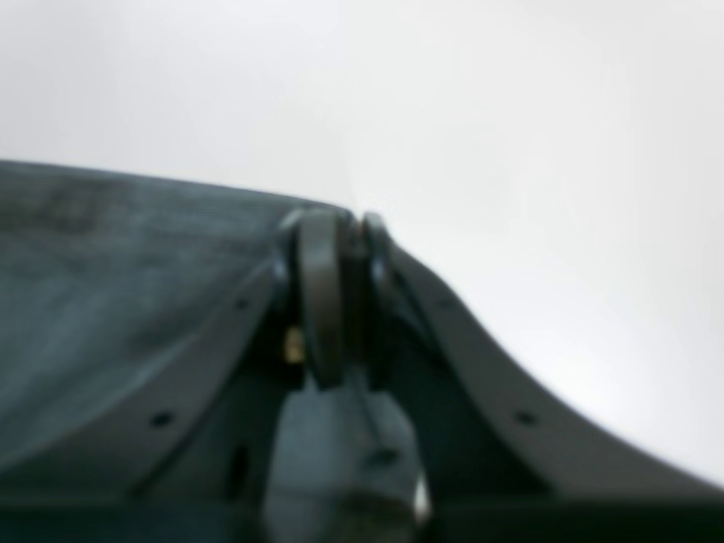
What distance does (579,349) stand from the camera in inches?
4.57

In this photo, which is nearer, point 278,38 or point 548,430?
point 548,430

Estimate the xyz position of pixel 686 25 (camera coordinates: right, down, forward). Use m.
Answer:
(0.072, -0.055, 0.095)

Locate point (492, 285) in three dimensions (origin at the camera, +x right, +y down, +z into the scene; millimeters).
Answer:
(34, 4, 112)

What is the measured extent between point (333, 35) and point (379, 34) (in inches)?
0.41

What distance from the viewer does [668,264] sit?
0.109m

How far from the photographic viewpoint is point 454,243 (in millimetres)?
110

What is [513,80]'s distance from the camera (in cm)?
9.9

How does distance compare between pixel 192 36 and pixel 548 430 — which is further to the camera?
pixel 192 36

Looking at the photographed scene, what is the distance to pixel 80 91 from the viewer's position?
10.3cm

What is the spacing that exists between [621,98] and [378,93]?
0.184 ft

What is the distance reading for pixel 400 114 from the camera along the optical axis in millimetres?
102

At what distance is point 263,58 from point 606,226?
3.67 inches

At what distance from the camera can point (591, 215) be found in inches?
4.20

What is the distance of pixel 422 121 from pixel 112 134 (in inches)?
3.06

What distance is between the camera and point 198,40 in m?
0.099

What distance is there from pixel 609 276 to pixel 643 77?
4.7cm

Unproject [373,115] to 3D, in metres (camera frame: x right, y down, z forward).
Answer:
(0.003, -0.037, 0.102)

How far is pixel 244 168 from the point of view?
106 millimetres

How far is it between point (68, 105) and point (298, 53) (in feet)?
0.197
